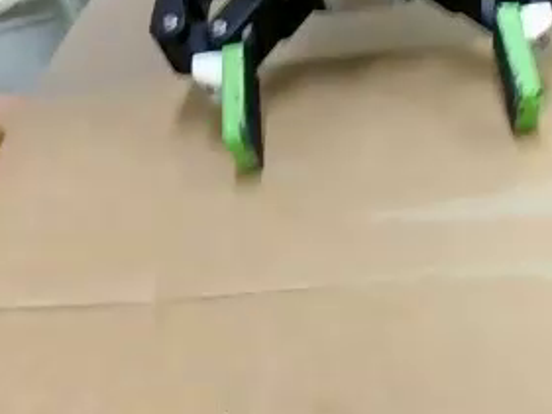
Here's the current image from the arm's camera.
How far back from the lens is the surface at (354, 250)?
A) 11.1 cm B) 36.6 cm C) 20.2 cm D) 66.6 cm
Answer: C) 20.2 cm
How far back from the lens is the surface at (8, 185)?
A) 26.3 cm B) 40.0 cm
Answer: A) 26.3 cm
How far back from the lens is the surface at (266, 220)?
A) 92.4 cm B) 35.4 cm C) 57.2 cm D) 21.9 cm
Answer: D) 21.9 cm
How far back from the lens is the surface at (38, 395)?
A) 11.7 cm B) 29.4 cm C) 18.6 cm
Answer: C) 18.6 cm
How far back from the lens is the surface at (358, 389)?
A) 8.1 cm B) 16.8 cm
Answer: B) 16.8 cm
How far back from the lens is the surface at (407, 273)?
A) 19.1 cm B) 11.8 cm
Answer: A) 19.1 cm
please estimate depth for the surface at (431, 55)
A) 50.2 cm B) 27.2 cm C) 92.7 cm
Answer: B) 27.2 cm
